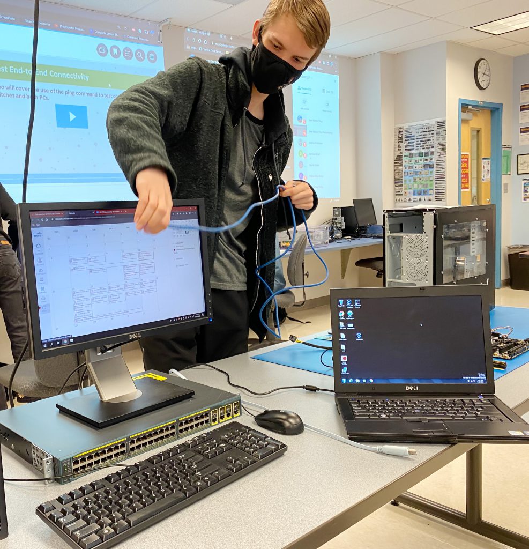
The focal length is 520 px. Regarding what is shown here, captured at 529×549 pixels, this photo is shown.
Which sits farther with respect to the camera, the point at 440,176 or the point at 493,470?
the point at 440,176

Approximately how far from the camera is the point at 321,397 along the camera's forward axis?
1.16 metres

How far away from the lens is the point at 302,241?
3725mm

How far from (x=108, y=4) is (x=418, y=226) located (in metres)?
2.99

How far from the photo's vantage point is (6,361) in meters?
3.56

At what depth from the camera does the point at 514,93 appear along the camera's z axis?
609 cm

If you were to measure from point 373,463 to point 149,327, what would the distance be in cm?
51

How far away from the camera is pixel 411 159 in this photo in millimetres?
5598

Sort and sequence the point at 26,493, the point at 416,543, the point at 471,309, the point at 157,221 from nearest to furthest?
the point at 26,493, the point at 157,221, the point at 471,309, the point at 416,543

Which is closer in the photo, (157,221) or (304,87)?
(157,221)

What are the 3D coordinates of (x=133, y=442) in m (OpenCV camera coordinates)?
(-0.22, 0.29, 0.89)

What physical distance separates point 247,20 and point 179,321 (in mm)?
3788

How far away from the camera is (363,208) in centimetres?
549

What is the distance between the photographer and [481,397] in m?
1.08

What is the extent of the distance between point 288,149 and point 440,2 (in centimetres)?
331

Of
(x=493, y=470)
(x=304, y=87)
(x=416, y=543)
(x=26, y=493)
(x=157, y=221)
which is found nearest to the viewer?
(x=26, y=493)

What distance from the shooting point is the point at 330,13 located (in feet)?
13.4

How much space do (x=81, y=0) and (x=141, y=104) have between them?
3.09m

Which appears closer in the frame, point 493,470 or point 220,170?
point 220,170

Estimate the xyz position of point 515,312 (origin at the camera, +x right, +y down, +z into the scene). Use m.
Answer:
(0.95, 0.15, 1.97)

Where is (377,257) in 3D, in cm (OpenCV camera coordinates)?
(118, -18, 545)

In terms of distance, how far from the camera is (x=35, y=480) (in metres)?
0.81

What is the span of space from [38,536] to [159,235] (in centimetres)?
58
